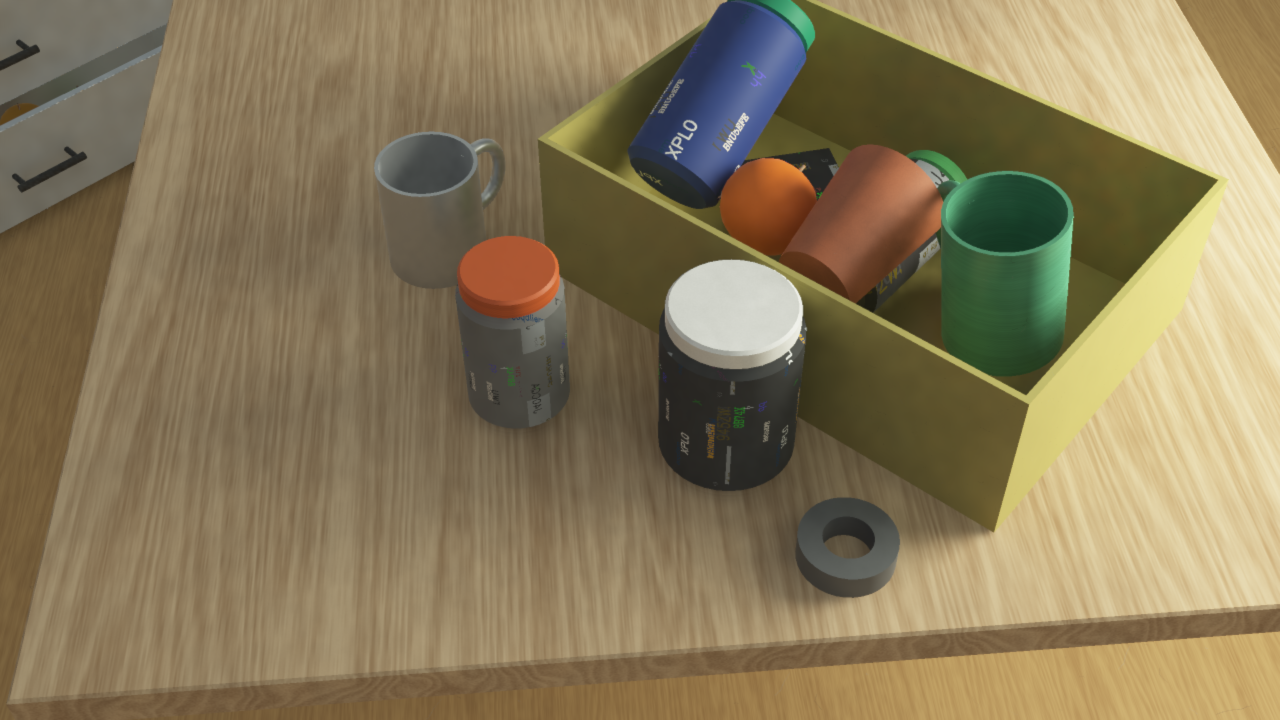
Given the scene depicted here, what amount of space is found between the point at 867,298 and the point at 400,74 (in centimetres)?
48.4

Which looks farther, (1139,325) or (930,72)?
(930,72)

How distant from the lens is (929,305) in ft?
3.509

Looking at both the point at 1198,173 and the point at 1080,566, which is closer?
the point at 1080,566

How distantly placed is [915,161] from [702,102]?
0.551 feet

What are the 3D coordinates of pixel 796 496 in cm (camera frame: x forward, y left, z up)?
(95.4, -10.0, -8.7)

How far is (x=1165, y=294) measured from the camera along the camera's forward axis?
39.33 inches

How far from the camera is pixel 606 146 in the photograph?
42.49 inches

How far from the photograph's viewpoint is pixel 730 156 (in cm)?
102.8

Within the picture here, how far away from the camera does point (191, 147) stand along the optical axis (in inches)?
47.40

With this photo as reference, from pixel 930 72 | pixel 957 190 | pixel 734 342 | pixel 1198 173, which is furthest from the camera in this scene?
pixel 930 72

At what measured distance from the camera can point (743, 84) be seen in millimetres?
1025

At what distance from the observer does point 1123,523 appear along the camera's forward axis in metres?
0.938

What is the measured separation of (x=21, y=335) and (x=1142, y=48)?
140.9 cm

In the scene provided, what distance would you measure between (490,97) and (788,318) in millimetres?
466

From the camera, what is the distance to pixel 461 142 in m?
1.067

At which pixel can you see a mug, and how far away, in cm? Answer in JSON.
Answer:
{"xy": [998, 289], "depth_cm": 90.1}

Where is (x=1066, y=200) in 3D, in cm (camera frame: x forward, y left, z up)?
(90.6, -25.9, 9.7)
